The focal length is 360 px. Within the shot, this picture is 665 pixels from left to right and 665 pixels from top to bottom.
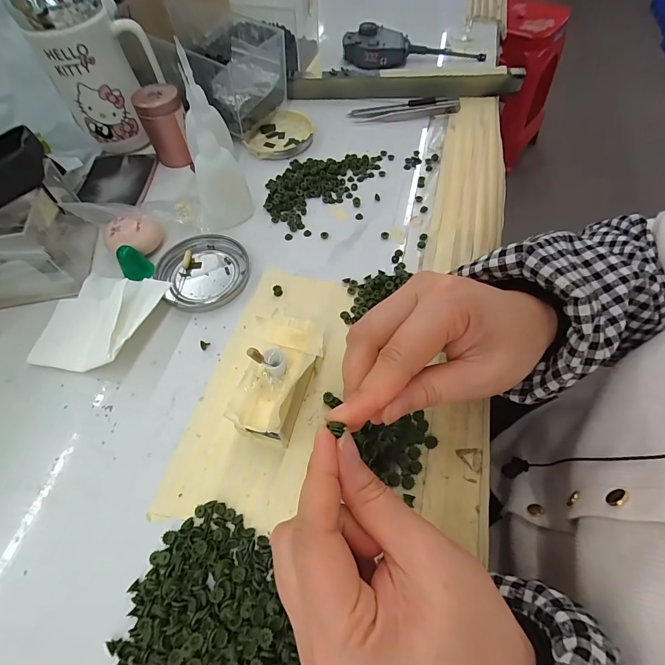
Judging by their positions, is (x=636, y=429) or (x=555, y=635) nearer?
(x=555, y=635)

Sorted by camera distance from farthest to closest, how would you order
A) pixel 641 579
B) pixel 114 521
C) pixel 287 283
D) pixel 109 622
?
1. pixel 287 283
2. pixel 114 521
3. pixel 109 622
4. pixel 641 579

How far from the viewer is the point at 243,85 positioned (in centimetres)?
40.7

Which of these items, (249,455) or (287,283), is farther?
(287,283)

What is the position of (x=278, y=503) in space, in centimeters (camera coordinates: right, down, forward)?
(-3.3, 10.5, 22.1)

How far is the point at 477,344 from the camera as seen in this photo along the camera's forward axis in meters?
0.18

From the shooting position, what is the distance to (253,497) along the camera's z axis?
22.4 centimetres

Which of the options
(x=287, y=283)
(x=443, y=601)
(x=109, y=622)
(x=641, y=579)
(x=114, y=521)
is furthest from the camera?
(x=287, y=283)

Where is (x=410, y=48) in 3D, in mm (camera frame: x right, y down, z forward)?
(103, -376, 478)

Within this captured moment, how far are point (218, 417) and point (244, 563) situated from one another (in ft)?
0.30

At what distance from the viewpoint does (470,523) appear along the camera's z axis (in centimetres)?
21.3

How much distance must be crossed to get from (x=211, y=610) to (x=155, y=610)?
0.03 metres

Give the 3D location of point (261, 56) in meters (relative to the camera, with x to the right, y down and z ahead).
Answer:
(-0.078, -0.306, 0.400)

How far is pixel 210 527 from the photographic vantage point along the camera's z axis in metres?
0.21

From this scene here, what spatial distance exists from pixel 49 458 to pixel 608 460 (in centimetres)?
34.8

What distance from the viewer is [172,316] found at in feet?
0.95

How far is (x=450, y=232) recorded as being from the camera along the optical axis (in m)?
0.33

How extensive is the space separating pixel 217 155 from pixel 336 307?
0.16 meters

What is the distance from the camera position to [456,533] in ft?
0.69

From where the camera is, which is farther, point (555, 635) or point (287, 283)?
point (287, 283)

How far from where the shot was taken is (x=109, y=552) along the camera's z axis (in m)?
0.21

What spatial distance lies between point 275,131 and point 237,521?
0.41m

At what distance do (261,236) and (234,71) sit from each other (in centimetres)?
21.7
